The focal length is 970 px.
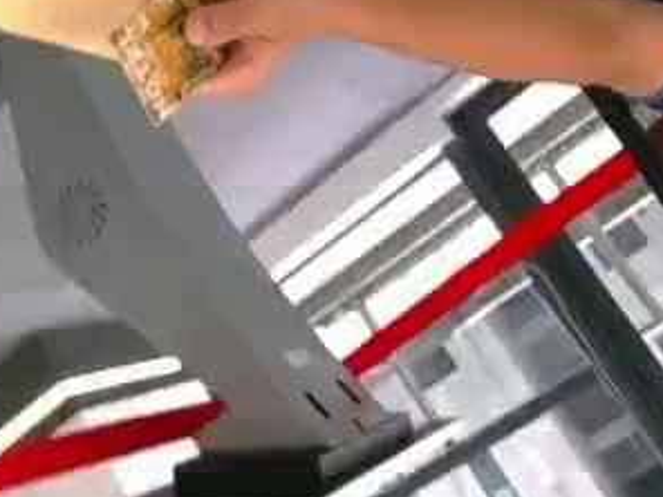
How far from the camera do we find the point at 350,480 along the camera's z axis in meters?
1.174

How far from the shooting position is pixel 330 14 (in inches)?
23.26

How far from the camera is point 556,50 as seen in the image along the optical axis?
70.1cm

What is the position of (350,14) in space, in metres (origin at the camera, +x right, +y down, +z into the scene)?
(0.011, -0.144, 0.602)

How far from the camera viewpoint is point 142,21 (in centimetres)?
55.0

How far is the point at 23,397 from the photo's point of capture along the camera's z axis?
10.625 feet

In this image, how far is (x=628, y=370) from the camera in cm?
312.0

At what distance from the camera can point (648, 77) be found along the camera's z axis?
747 millimetres

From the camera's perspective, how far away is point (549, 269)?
129.07 inches

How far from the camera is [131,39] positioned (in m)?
0.552
